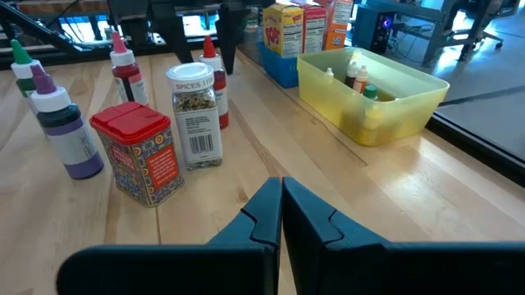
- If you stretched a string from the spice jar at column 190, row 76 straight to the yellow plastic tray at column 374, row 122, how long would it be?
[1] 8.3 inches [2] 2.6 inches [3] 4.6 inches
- 1
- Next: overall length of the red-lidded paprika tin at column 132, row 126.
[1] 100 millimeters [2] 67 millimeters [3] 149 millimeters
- 1
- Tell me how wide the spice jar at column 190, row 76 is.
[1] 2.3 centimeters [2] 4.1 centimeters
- 2
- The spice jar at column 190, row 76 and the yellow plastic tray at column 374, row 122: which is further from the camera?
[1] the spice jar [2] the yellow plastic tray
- 2
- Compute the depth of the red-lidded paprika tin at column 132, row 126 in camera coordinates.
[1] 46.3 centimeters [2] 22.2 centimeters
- 2
